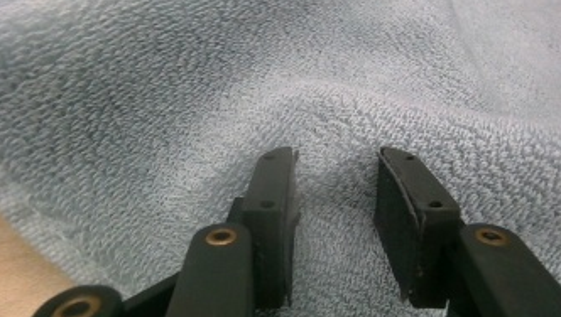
How far into the scene is the towel seen at [196, 61], counting from the camera, in meters?
0.124
Which is farther from the spot the photo was taken from, the point at [76, 213] or the point at [414, 235]?
point at [76, 213]
Tell me the distance between the camera and the point at [14, 68]. [meters]
0.096
Compute the depth of the point at [360, 117] in camera coordinates. [meters]
0.115
